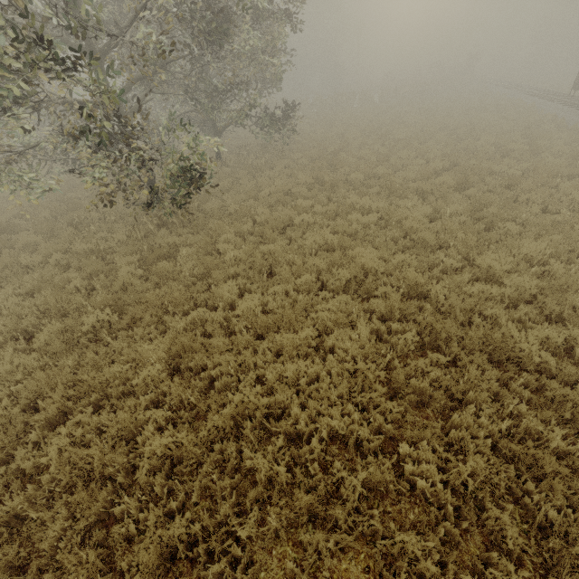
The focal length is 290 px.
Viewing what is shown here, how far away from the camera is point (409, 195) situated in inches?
423

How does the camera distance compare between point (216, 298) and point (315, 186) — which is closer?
point (216, 298)

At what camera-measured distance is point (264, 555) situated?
3375mm

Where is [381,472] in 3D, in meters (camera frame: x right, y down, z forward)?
(1.19, 2.37, 3.74)

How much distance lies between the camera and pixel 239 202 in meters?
11.6

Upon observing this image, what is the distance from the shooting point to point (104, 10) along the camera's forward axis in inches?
410

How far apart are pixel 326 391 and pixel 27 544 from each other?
4.32m

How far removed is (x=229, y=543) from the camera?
3.26 meters

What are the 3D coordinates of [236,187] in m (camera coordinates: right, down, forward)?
(-2.35, -4.52, 12.86)

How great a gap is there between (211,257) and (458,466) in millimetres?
7123

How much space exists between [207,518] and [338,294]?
4.77 meters

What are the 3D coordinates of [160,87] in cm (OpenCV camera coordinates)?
(-594, -931, 1334)

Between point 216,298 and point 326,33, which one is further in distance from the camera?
point 326,33

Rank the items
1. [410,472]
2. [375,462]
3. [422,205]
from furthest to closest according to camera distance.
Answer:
[422,205] → [375,462] → [410,472]

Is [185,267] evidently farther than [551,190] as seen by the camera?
No

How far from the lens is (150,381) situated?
514cm

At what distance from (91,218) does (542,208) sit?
1611 cm

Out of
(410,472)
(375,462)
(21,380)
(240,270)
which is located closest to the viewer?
(410,472)

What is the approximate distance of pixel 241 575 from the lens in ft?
9.96

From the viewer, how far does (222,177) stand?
46.2 ft

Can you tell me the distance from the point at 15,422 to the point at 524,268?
34.4 ft

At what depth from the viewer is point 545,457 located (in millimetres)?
3656
